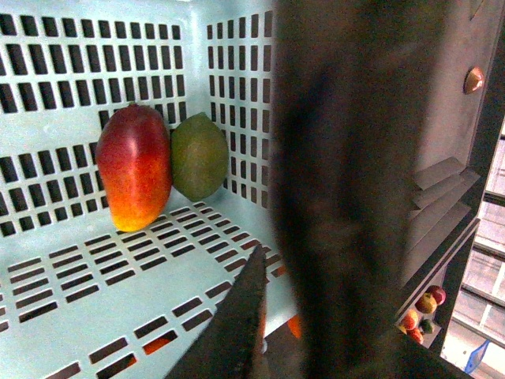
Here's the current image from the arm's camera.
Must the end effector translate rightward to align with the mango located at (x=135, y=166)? No
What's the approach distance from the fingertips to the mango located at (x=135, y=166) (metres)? 0.165 m
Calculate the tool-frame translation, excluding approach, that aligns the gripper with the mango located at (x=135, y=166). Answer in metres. Left 0.110 m, then down 0.047 m
